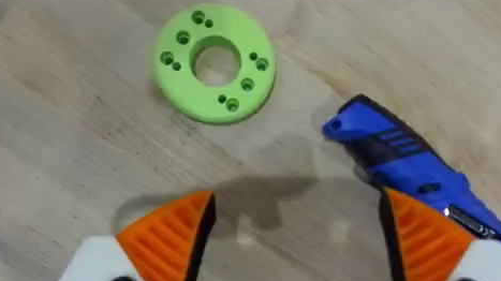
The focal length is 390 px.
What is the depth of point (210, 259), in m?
0.31
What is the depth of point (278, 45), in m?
0.32
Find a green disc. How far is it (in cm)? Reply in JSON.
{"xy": [211, 25], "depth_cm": 29.5}
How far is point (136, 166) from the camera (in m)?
0.30
